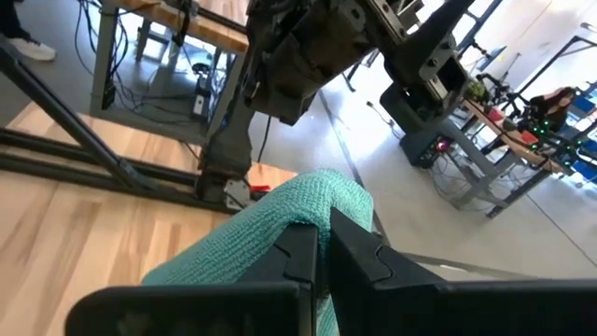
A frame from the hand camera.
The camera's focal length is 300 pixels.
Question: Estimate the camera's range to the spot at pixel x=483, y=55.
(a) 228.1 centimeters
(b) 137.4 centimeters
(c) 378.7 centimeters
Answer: c

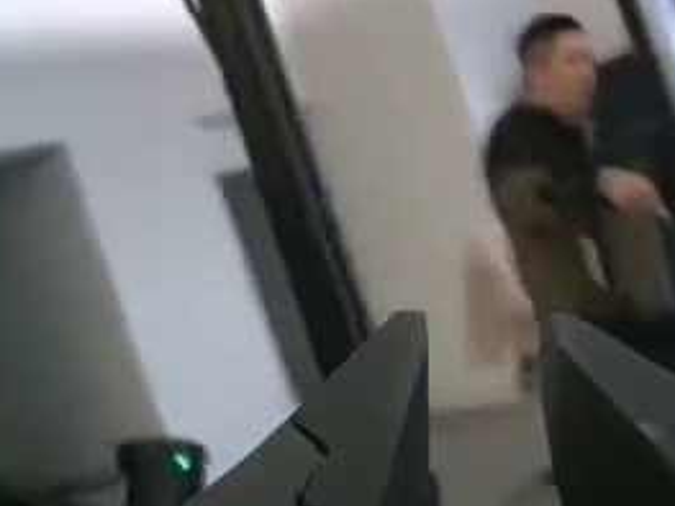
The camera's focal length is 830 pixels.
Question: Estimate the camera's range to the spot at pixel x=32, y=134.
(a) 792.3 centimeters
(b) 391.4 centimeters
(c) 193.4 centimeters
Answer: b

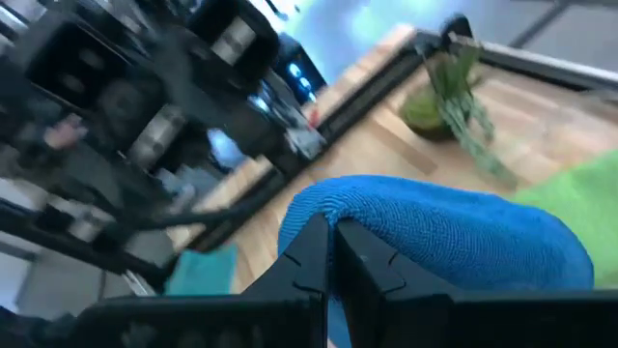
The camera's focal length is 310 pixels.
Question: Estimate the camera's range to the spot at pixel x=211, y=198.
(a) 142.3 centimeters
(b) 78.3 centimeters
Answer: b

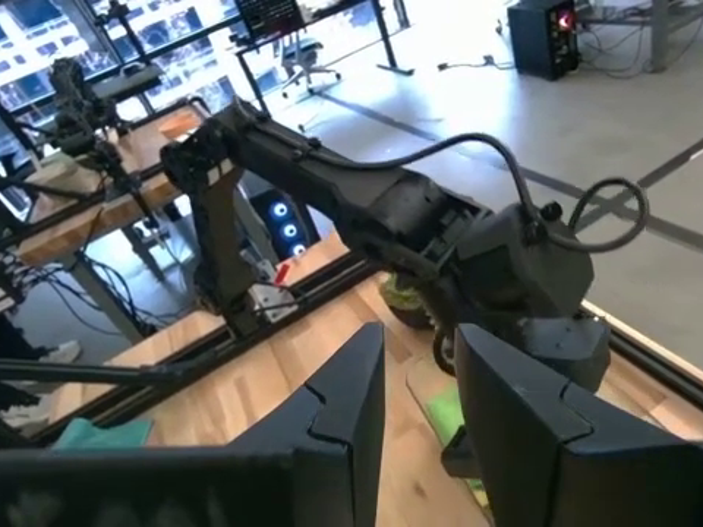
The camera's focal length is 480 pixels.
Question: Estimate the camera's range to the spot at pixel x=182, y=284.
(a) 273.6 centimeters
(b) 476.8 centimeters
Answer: a

